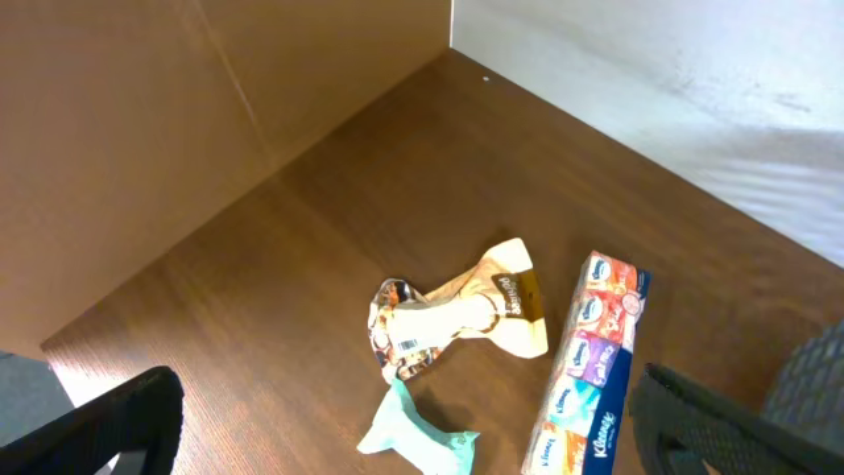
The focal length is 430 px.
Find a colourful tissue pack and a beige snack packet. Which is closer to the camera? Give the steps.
Colourful tissue pack: at (578, 422), depth ≈ 43.2 cm
Beige snack packet: at (484, 305), depth ≈ 51.8 cm
Compare the depths: 43.2 < 51.8
Answer: colourful tissue pack
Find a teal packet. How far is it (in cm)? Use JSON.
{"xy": [438, 450], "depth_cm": 43.1}
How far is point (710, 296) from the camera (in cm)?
55.6
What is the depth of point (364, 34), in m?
0.658
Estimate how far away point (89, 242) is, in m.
0.525
